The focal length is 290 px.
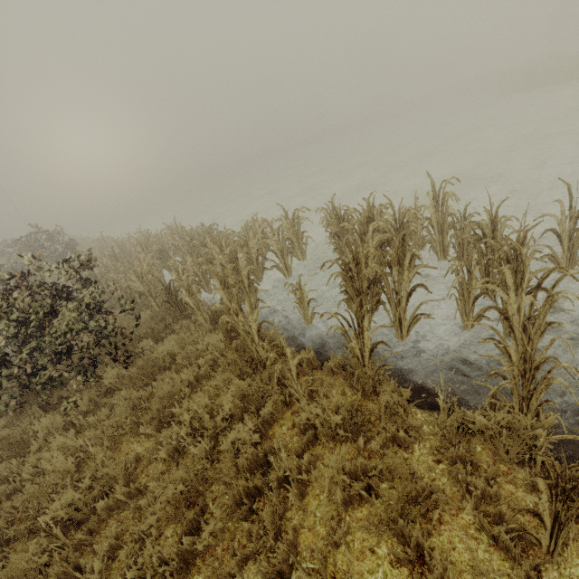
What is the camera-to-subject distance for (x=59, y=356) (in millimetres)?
5613

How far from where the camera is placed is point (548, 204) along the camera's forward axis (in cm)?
742

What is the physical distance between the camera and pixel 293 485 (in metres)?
3.01

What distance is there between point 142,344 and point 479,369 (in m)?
6.51

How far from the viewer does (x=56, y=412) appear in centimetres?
586

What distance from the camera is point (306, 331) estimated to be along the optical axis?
5.82 meters

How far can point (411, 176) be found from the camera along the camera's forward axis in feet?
46.7

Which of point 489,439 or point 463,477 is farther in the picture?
point 489,439

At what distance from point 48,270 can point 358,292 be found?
252 inches

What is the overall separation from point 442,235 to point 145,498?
22.0 feet

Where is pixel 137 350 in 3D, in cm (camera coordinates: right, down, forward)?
(-344, 138, 654)

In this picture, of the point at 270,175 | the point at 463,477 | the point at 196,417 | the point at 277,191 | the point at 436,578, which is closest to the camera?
the point at 436,578

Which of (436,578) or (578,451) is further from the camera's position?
(578,451)

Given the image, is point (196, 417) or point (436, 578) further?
point (196, 417)

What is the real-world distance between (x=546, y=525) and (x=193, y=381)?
454cm

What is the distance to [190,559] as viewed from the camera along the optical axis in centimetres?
292

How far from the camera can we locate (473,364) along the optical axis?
13.1ft

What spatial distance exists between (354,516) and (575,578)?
162 centimetres

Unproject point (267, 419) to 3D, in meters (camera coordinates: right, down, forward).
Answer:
(-0.30, 1.77, 3.95)

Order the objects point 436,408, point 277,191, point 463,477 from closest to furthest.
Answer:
1. point 463,477
2. point 436,408
3. point 277,191
